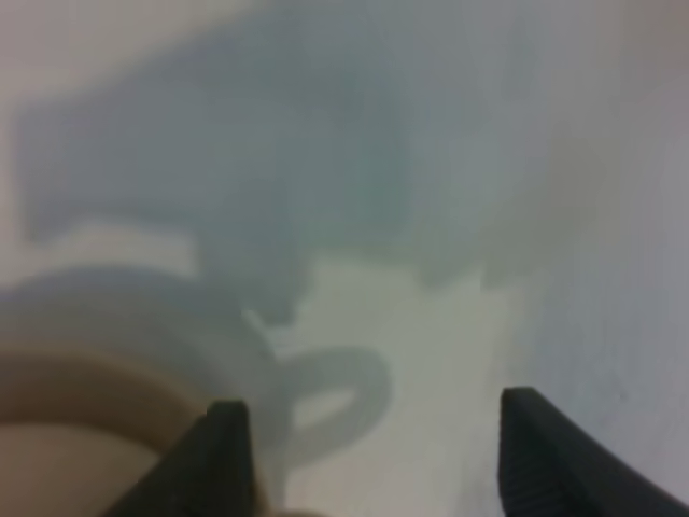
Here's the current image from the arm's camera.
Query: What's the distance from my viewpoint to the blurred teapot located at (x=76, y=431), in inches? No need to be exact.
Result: Depth: 6 in.
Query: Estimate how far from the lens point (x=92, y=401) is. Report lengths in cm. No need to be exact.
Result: Close to 16 cm.
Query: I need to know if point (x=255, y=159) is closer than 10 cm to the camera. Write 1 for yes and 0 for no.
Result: 0
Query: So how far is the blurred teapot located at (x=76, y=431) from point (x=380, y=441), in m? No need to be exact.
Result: About 0.07 m.
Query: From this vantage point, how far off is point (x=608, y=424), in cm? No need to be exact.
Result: It's roughly 18 cm from the lens.
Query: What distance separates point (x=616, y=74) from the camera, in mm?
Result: Around 153 mm.
